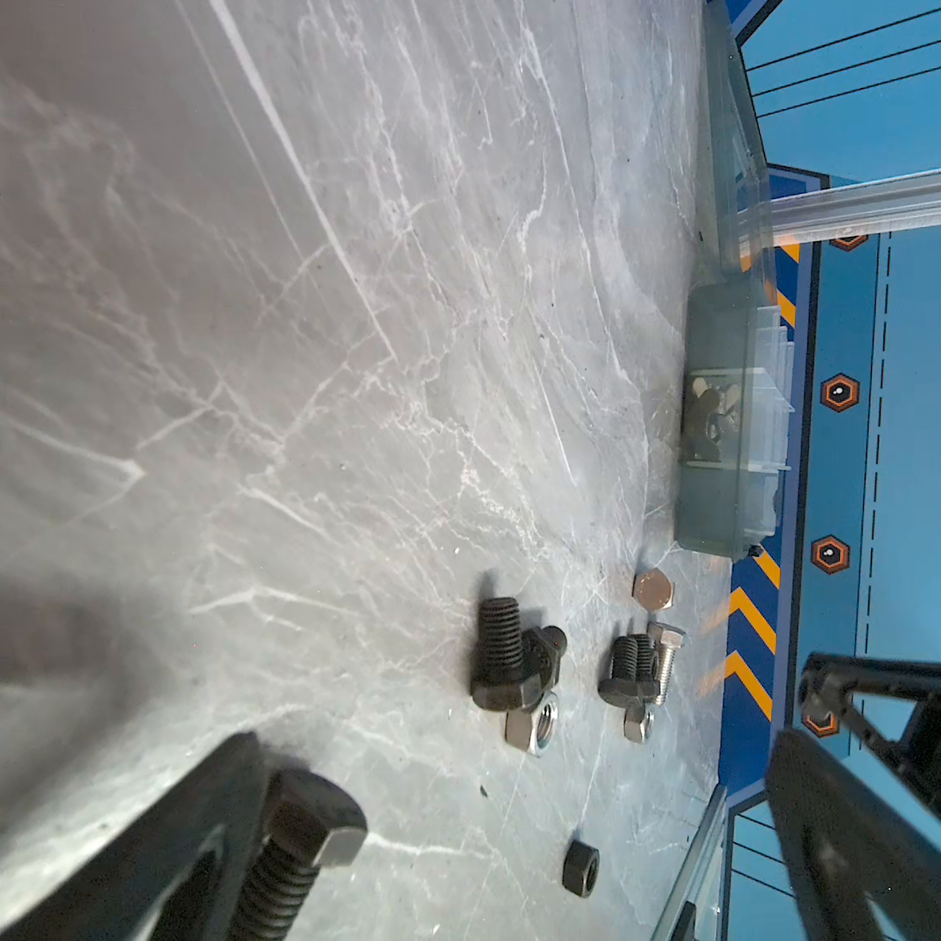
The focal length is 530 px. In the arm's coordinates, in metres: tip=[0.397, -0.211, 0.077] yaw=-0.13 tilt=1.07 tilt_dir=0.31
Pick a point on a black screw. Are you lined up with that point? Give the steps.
Black screw: at (296, 846)
Where the gripper would land if lowered straight down: (289, 678)
Offset right in the picture ≈ -0.011 m
Offset up in the picture ≈ -0.026 m
Picture right, in the arm's axes = (cos(yaw), sin(yaw)) = (cos(-0.13), sin(-0.13)) = (0.992, -0.130)
Picture up, in the arm's axes = (-sin(yaw), cos(yaw)) = (0.130, 0.992)
Move = offset right × picture right + offset up × picture up = -0.011 × (0.992, -0.130) + (-0.026) × (0.130, 0.992) = (-0.014, -0.024) m
New position = tip + move = (0.397, -0.211) + (-0.014, -0.024) = (0.383, -0.235) m
Distance to move = √((-0.014)² + (-0.024)²) = 0.028 m
Lined up (within 0.02 m)? 0.028 ≥ 0.02, so no
